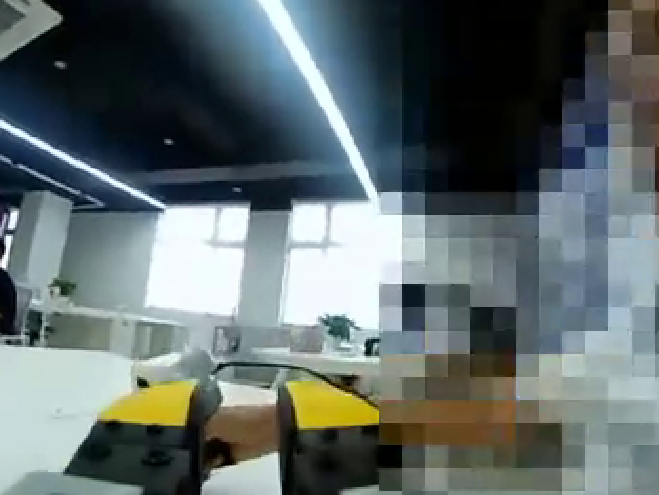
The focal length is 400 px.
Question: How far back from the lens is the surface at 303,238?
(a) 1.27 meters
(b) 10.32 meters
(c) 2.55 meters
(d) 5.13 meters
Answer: d

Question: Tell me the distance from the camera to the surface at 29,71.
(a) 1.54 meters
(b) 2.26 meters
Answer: b

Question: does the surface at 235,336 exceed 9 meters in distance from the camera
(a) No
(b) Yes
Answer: a

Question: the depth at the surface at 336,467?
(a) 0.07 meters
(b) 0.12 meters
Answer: a

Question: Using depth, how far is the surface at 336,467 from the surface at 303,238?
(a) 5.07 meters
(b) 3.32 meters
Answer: a

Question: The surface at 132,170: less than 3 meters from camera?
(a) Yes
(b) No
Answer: b

